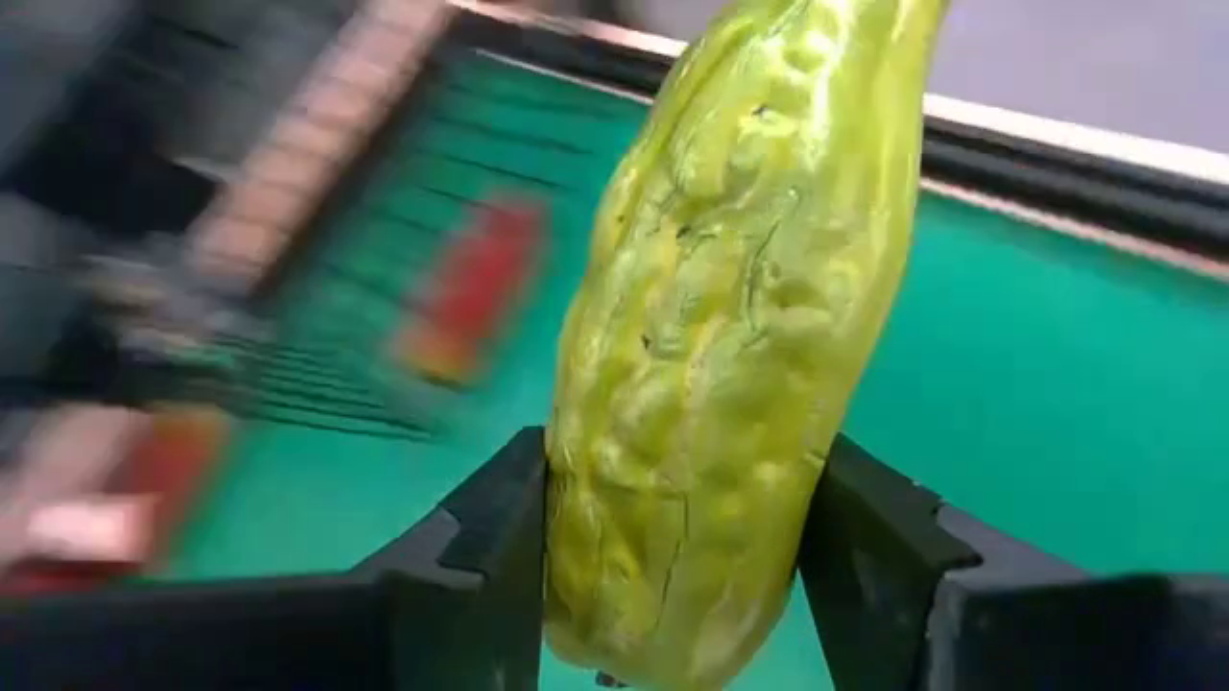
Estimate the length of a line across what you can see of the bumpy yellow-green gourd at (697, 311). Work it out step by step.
True span ≈ 4.1 cm
Endpoints: (586, 274), (861, 366)
Span in pixels = sqrt((861 - 586)^2 + (366 - 274)^2) = 290 px
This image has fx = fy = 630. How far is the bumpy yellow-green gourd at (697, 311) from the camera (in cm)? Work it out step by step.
Depth = focal length * true span / span in pixels = 630 * 4.1 / 290 = 8.9 cm
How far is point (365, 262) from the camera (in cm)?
46.2
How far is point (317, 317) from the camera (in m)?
0.460
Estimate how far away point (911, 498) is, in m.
0.077
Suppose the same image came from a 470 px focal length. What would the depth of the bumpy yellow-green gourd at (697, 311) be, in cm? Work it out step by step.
Depth = focal length * true span / span in pixels = 470 * 4.1 / 290 = 6.6 cm
